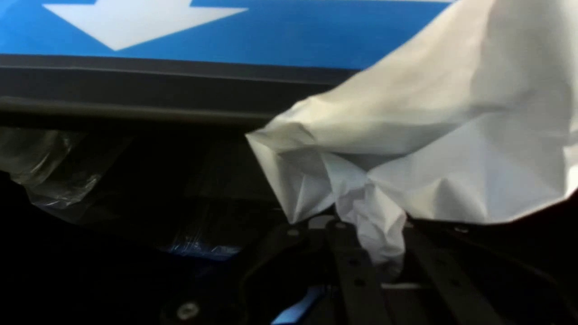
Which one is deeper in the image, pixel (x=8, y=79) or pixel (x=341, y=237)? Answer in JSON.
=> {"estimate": "pixel (x=8, y=79)"}
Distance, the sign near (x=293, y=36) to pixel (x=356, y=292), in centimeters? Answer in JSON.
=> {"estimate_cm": 9.6}
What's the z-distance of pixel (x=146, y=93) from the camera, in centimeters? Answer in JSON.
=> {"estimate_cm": 12.4}
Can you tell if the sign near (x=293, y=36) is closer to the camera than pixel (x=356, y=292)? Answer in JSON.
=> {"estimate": false}
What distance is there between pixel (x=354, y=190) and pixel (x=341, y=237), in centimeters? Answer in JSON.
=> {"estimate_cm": 2.5}
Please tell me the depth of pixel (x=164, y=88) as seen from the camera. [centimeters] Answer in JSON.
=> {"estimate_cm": 12.4}
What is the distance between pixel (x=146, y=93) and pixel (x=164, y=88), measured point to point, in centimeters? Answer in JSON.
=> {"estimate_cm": 0.7}
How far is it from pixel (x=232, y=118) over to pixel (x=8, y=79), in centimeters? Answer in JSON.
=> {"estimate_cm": 9.5}
